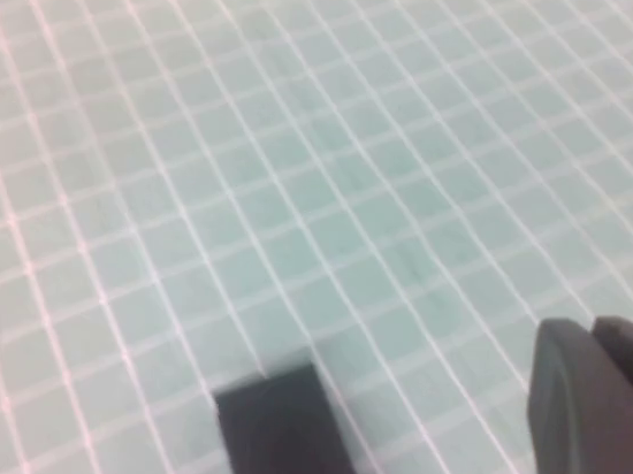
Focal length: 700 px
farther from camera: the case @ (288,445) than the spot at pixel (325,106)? no
